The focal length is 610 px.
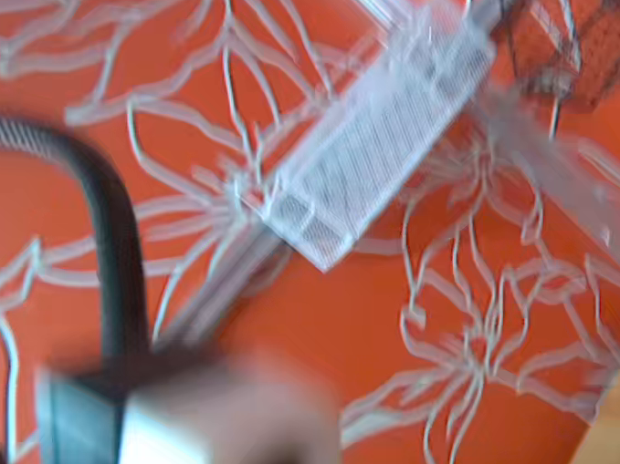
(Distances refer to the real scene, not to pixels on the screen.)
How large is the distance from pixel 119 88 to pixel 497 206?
16.81 inches

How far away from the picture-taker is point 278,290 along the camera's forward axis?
2.296 feet

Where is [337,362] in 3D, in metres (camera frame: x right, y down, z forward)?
(0.033, 0.136, 0.691)

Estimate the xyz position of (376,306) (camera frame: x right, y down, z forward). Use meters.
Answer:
(0.078, 0.081, 0.711)

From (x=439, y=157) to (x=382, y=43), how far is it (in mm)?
148

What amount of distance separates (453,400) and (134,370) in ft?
2.056

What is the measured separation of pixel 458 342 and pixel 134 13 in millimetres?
477

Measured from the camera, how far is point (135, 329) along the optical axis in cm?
15.4

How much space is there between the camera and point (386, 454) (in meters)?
0.672

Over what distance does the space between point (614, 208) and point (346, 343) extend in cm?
38.6

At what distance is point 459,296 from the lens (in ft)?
2.384

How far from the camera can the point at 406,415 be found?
26.99 inches

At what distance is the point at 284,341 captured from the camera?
0.688m

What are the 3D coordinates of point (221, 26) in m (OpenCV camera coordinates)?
(-0.083, -0.207, 0.762)

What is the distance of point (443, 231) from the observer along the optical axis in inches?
29.25

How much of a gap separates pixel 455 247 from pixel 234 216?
25.1cm

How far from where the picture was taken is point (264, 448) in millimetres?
104

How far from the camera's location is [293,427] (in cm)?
10.9
